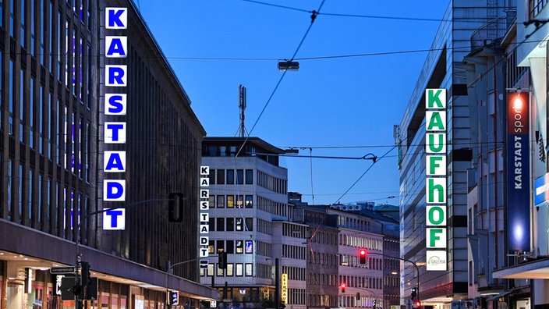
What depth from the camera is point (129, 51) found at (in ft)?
250

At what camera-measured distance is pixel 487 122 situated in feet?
199

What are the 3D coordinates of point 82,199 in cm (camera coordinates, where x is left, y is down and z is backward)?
(1046, 244, -6166)

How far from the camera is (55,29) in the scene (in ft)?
178

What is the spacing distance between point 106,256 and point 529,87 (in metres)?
23.2

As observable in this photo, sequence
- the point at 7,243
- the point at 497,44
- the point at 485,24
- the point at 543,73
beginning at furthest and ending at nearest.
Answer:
1. the point at 485,24
2. the point at 497,44
3. the point at 543,73
4. the point at 7,243

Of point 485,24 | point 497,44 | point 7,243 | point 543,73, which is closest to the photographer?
point 7,243

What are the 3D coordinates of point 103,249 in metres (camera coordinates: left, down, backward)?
(10.21, 5.65, -67.56)

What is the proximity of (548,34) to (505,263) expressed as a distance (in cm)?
1669

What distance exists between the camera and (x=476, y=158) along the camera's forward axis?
6756 centimetres

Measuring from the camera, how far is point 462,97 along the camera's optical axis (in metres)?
78.9

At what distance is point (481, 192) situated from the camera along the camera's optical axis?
62.5 metres

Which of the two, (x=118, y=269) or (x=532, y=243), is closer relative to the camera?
(x=532, y=243)

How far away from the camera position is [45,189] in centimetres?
5216

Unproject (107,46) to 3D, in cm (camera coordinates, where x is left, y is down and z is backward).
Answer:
(969, -626, -6562)

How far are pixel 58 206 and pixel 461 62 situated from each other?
34.3 m

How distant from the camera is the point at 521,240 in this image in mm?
47438

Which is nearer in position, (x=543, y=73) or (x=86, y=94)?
(x=543, y=73)

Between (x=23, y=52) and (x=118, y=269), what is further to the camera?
(x=118, y=269)

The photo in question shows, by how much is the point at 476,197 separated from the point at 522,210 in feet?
59.6

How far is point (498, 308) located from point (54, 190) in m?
23.3

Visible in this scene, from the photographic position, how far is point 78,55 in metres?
60.2

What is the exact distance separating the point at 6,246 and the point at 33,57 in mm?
14656
